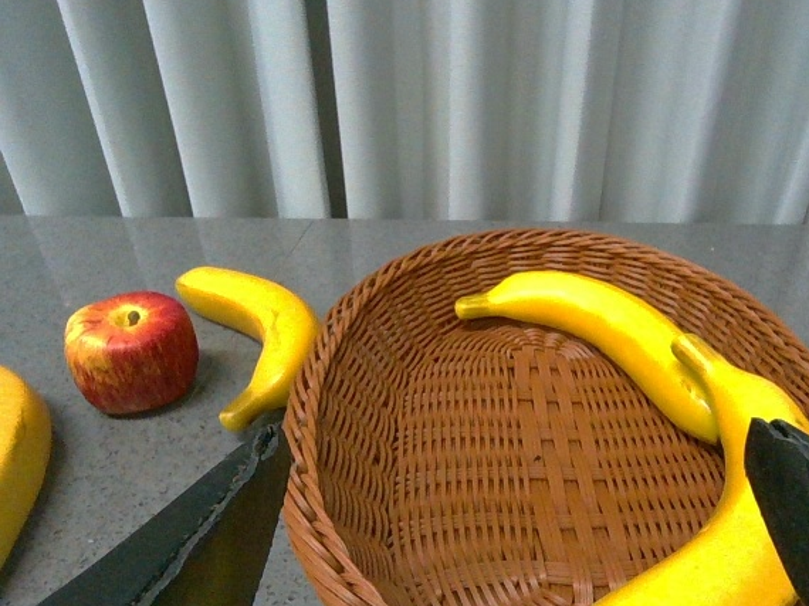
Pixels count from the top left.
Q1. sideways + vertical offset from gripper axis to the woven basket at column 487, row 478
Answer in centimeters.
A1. 0.8 right, then 14.4 down

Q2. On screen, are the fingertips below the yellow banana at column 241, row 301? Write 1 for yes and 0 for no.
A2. 1

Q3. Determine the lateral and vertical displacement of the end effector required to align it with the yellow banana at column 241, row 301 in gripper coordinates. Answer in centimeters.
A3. 15.6 left, then 12.1 down

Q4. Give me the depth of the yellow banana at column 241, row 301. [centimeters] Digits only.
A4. 38.9

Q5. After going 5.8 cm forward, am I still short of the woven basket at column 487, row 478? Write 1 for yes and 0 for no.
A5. 1

